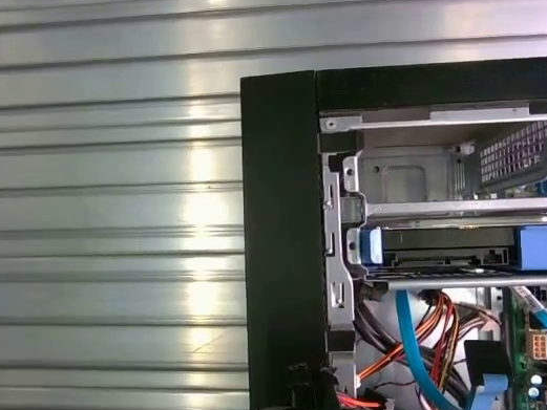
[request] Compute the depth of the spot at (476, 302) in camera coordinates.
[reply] 34.2 cm
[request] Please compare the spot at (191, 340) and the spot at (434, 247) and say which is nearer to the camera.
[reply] The spot at (434, 247)
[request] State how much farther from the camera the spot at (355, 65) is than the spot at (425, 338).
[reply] 9.8 cm
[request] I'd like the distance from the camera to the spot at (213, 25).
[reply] 39.3 cm
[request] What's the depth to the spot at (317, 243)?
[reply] 19.1 cm
